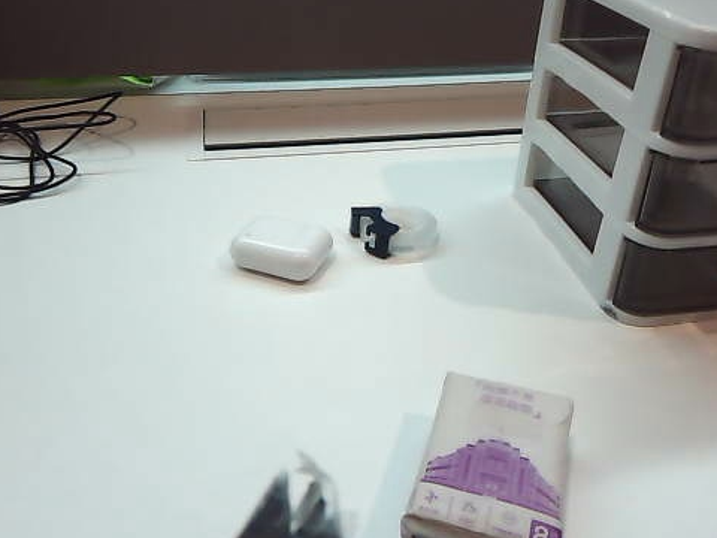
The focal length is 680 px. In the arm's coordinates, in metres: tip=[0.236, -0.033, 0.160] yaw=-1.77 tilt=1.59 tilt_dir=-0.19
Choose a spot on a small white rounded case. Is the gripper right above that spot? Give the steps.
Small white rounded case: pixel (280, 248)
Going straight down, the gripper lands: below the image
Gap right in the image ≈ -0.042 m
Gap up in the image ≈ 0.273 m
Image right, in the arm's axes = (cos(yaw), sin(yaw)) = (cos(-1.77), sin(-1.77)) = (-0.198, -0.980)
Image up, in the arm's axes = (-sin(yaw), cos(yaw)) = (0.980, -0.198)
Move = gap right * image right + gap up * image up = -0.042 * (-0.198, -0.980) + 0.273 * (0.980, -0.198) = (0.276, -0.013) m
Goal = tip + move = (0.236, -0.033) + (0.276, -0.013) = (0.512, -0.046) m
Distance to move = sqrt(0.276^2 + (-0.013)^2) = 0.276 m
Lined up (within 0.02 m)? 0.276 >= 0.02, so no
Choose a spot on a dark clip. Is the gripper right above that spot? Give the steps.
Dark clip: pixel (393, 229)
Going straight down, the gripper lands: below the image
Gap right in the image ≈ 0.024 m
Gap up in the image ≈ 0.305 m
Image right, in the arm's axes = (cos(yaw), sin(yaw)) = (cos(-1.77), sin(-1.77)) = (-0.198, -0.980)
Image up, in the arm's axes = (-sin(yaw), cos(yaw)) = (0.980, -0.198)
Move = gap right * image right + gap up * image up = 0.024 * (-0.198, -0.980) + 0.305 * (0.980, -0.198) = (0.294, -0.084) m
Goal = tip + move = (0.236, -0.033) + (0.294, -0.084) = (0.530, -0.117) m
Distance to move = sqrt(0.294^2 + (-0.084)^2) = 0.306 m
Lined up (within 0.02 m)? 0.306 >= 0.02, so no
